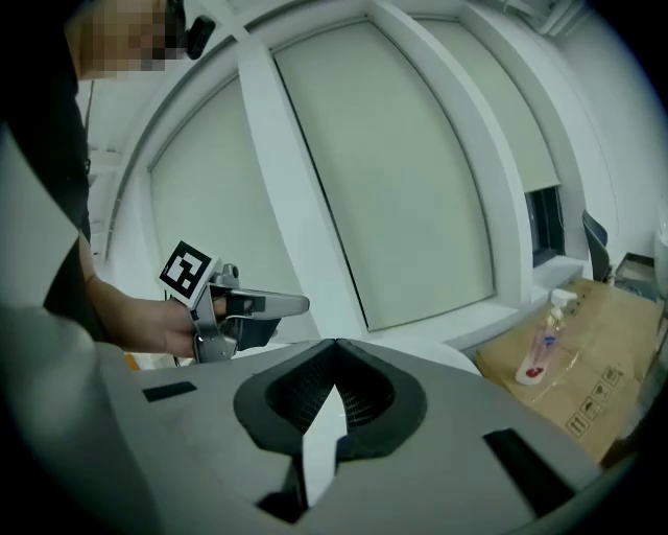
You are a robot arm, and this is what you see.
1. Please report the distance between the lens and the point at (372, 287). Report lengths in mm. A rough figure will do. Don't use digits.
eight hundred thirty-six millimetres
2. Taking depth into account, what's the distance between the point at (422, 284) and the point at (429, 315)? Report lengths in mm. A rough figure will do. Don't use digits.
one hundred ninety-three millimetres
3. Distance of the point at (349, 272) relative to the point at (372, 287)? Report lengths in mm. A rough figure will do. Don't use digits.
one hundred fifty-one millimetres
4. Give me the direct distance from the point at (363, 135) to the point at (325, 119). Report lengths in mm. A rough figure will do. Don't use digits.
two hundred thirty-seven millimetres
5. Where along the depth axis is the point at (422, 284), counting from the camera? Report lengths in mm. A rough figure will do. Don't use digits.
seven hundred seventy-five millimetres
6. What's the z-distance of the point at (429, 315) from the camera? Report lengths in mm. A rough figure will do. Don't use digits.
seven hundred ninety-five millimetres
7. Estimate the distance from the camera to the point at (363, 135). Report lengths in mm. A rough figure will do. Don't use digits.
six hundred seventy millimetres
